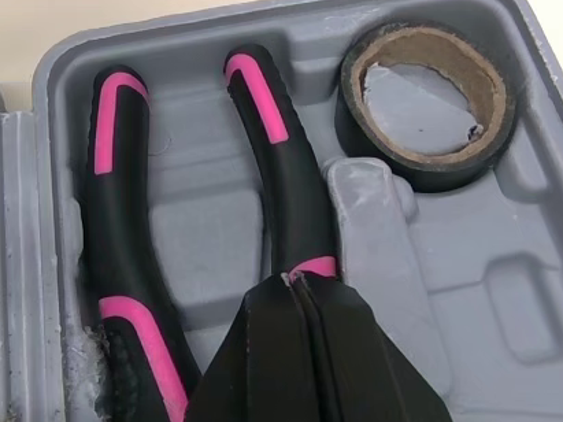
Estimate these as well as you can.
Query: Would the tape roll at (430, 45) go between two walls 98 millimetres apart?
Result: yes
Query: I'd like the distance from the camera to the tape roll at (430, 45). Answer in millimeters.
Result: 127
